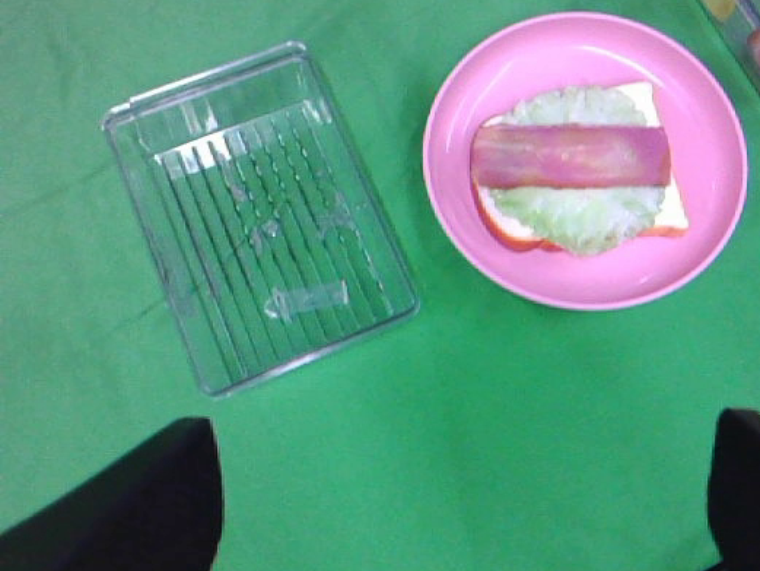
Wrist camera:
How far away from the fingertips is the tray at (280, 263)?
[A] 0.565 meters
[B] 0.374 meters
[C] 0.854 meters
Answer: B
